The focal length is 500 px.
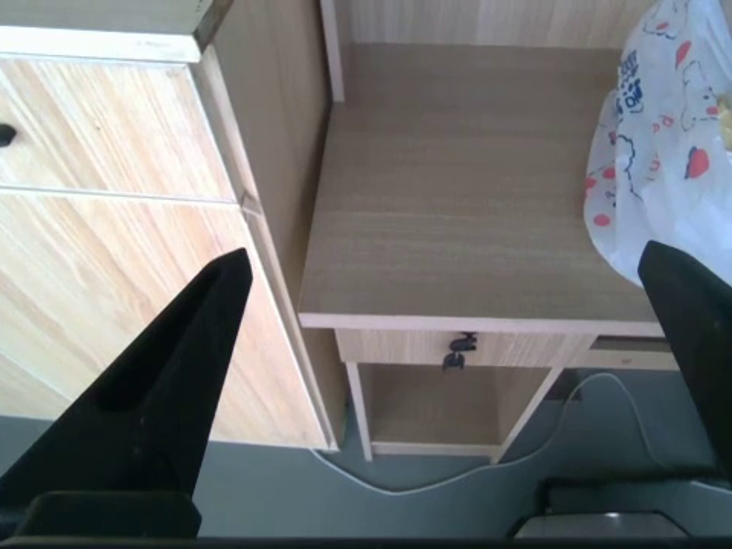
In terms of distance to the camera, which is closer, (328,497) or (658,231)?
(658,231)

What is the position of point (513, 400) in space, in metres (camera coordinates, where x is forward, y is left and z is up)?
(0.864, -0.250, -0.218)

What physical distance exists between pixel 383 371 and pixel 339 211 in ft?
1.913

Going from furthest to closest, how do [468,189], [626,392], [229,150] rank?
[626,392]
[468,189]
[229,150]

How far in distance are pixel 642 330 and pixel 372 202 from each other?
0.985 feet

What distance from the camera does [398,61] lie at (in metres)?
0.708

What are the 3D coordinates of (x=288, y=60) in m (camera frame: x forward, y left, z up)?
(0.490, 0.074, 0.202)

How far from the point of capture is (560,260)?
0.506 metres

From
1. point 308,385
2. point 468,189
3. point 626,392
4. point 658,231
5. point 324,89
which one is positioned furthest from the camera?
point 626,392

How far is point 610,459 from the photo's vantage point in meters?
1.045

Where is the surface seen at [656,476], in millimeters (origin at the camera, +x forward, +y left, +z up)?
(1022, -602, -421)

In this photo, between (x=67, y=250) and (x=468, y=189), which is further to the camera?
(x=468, y=189)

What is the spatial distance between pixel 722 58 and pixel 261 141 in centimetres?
49.9

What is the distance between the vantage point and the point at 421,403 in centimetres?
102.0

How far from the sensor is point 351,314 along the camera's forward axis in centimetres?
47.8

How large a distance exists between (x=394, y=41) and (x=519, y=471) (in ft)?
2.797

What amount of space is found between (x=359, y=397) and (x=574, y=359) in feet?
1.020

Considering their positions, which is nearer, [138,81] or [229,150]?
[138,81]

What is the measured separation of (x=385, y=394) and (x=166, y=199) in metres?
0.711

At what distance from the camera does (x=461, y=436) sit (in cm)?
98.1

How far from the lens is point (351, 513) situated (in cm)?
101.2

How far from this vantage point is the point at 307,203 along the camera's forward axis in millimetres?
598

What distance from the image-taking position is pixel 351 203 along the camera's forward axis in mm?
558
